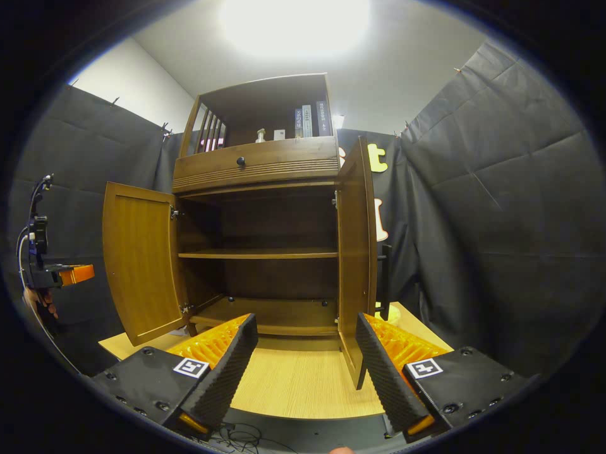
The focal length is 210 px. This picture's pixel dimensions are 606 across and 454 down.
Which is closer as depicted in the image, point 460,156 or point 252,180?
point 252,180

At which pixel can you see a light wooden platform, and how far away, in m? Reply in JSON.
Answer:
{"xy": [294, 384], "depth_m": 0.385}

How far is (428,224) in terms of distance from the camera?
41.60 inches

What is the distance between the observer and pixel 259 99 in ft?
2.584

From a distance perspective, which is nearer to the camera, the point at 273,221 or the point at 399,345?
the point at 399,345

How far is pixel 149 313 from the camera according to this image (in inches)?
17.55

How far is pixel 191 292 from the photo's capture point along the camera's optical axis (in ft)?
2.169

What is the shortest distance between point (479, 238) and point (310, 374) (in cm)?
88.9

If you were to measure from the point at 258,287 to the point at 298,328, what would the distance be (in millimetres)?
403

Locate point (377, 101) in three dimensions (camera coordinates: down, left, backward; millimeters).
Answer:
(-1371, -697, -1510)

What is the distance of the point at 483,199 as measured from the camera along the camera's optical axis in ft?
2.001

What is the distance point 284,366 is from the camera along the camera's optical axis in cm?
48.1

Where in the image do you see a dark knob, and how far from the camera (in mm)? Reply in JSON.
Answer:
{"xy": [241, 161], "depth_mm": 567}

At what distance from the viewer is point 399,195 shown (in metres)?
1.346

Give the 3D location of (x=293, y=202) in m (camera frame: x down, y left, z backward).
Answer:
(-0.125, 0.043, -0.904)

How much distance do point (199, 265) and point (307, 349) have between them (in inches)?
21.67

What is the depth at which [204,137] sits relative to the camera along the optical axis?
2.649ft

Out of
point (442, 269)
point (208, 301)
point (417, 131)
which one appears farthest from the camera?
point (417, 131)

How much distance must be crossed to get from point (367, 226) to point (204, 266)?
28.82 inches

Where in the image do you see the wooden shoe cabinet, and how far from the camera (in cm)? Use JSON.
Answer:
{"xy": [260, 252], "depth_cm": 63.3}
